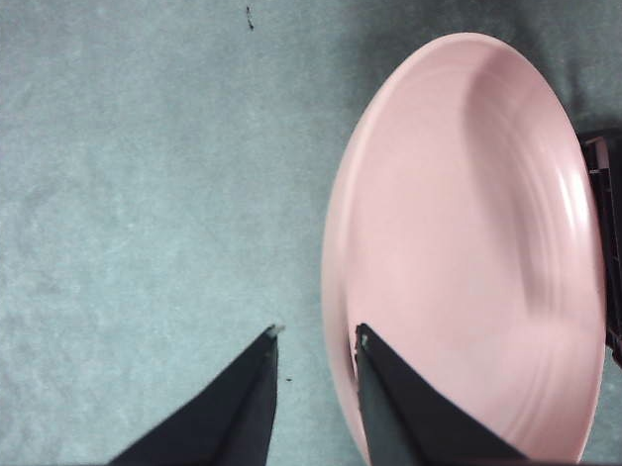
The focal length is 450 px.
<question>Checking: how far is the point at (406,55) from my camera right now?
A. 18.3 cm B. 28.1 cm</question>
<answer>B. 28.1 cm</answer>
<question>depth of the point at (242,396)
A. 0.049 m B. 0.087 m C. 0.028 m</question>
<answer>B. 0.087 m</answer>
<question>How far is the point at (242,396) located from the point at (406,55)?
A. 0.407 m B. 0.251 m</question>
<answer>B. 0.251 m</answer>
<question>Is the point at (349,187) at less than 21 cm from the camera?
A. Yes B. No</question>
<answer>A. Yes</answer>
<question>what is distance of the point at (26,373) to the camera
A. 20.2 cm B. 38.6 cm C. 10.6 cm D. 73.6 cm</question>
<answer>B. 38.6 cm</answer>
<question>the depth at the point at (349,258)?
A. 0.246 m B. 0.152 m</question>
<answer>B. 0.152 m</answer>
